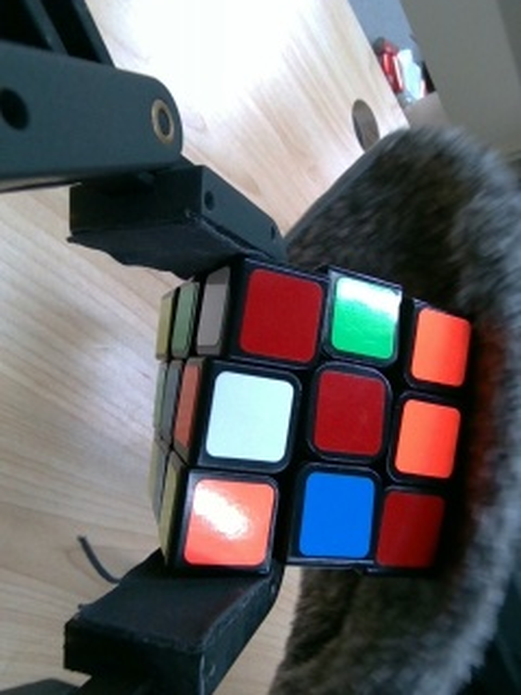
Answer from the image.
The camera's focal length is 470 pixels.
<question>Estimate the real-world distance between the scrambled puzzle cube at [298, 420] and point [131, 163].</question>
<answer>Roughly 5.3 cm.</answer>
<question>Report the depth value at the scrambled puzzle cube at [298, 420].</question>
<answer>The depth is 9.1 cm.</answer>
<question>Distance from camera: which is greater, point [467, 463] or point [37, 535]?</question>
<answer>Probably point [37, 535].</answer>
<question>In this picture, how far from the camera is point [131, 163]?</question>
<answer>I'd say 6.6 cm.</answer>
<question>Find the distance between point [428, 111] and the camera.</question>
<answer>Around 192.7 cm.</answer>
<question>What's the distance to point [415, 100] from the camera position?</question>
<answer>Estimated at 207.2 cm.</answer>
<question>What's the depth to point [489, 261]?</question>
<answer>I'd estimate 11.5 cm.</answer>
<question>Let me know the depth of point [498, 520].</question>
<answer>10.1 cm.</answer>
